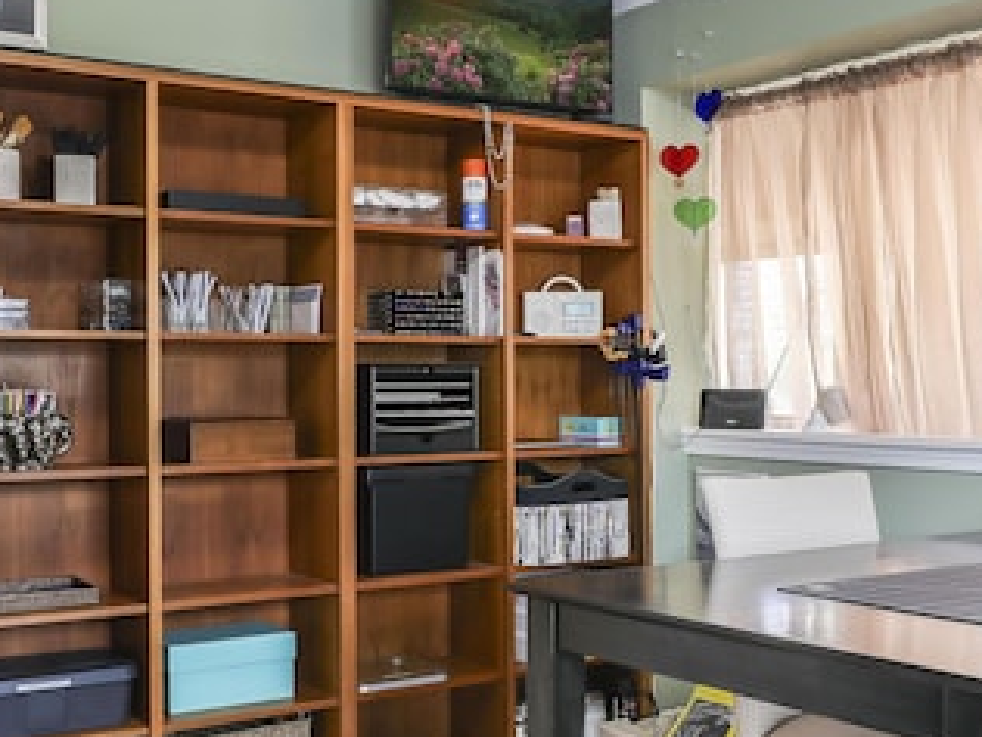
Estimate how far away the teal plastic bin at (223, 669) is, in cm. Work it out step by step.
Endpoints: (164, 675), (298, 658)
Physical size ≈ 34.2 cm
Size in pixels = √((298 - 164)² + (675 - 658)²) = 135 px
Focal length ≈ 1460 px
Depth = focal length · physical size / size in pixels = 1460 · 34.2 / 135 = 369.9 cm
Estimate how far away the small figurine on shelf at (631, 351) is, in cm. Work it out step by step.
Endpoints: (635, 313), (635, 389)
Physical size ≈ 23.1 cm
Size in pixels = 389 - 313 = 76 px
Depth = focal length · physical size / size in pixels = 1460 · 23.1 / 76 = 443.8 cm
